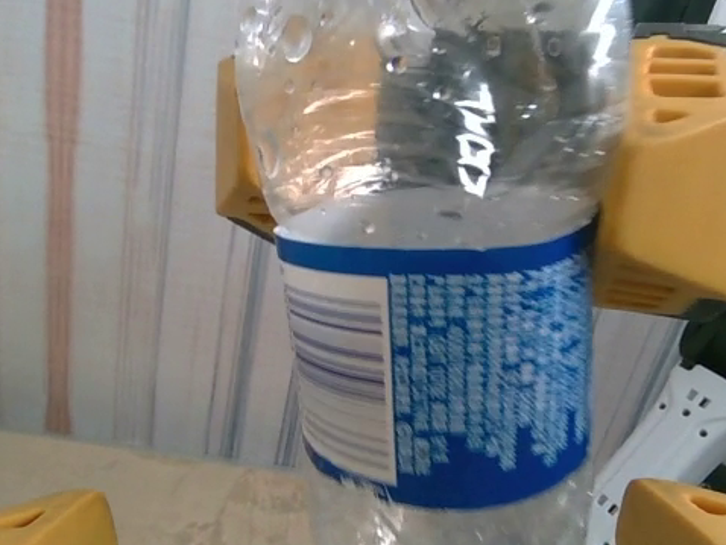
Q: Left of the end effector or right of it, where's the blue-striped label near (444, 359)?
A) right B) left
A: A
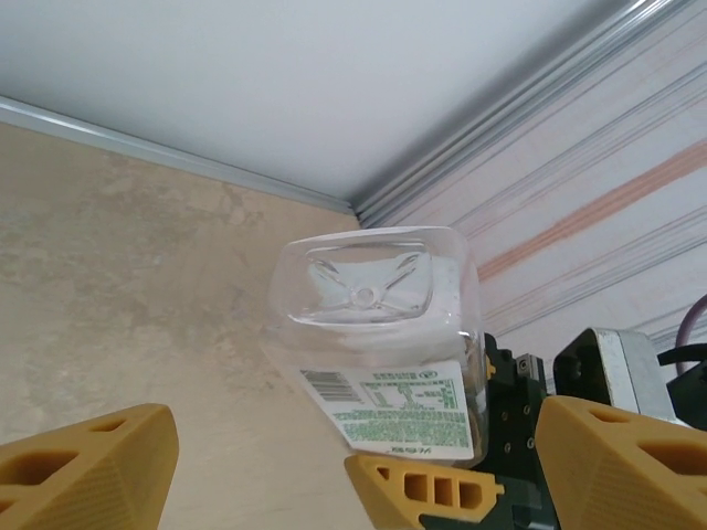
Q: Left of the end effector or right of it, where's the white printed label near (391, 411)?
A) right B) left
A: A
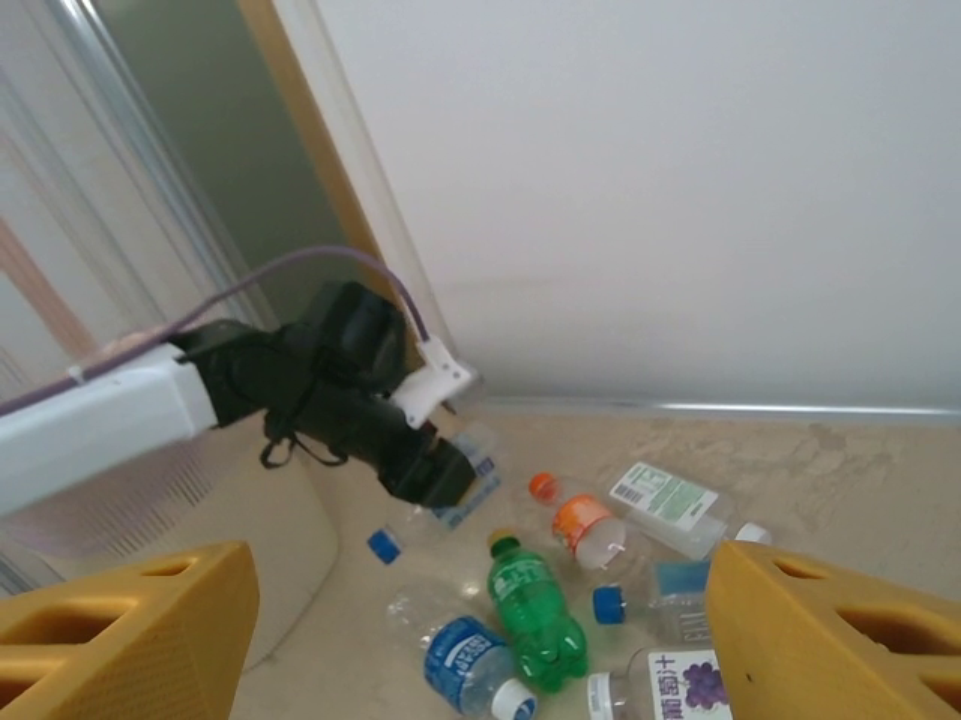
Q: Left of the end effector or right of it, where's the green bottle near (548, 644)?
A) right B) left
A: A
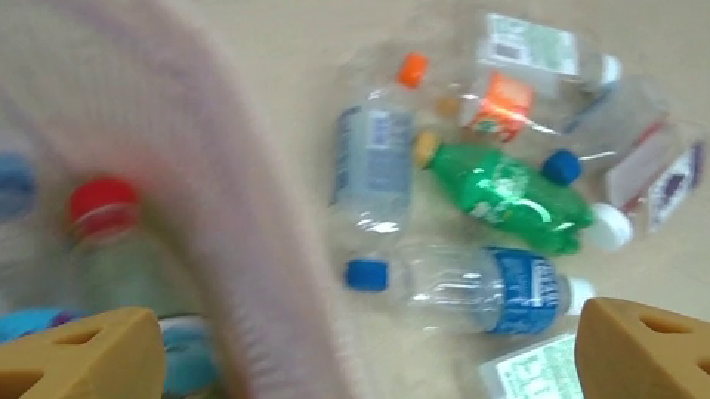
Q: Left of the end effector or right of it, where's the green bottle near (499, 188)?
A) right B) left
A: A
